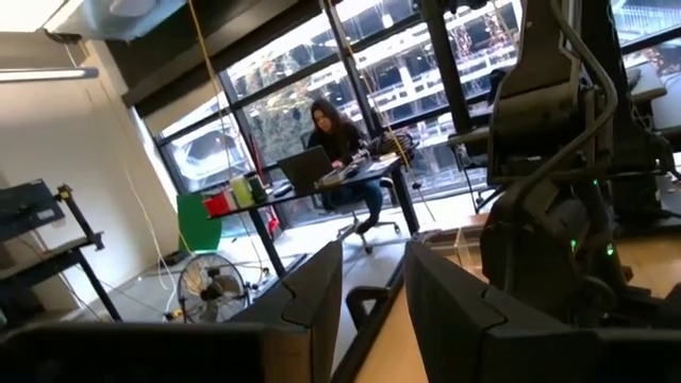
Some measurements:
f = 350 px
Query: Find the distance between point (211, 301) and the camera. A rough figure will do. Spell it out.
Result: two hundred forty centimetres
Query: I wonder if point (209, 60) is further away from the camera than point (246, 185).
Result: yes
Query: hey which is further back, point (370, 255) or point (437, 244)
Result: point (370, 255)
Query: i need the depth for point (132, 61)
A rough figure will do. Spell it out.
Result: three hundred eighty-one centimetres
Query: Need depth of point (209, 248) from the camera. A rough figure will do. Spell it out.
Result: four hundred nine centimetres
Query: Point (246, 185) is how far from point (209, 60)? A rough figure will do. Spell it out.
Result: one hundred eighty-six centimetres
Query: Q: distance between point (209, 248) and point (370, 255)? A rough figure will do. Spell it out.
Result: two hundred nineteen centimetres
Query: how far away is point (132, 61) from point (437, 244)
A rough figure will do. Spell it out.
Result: four hundred thirty-four centimetres
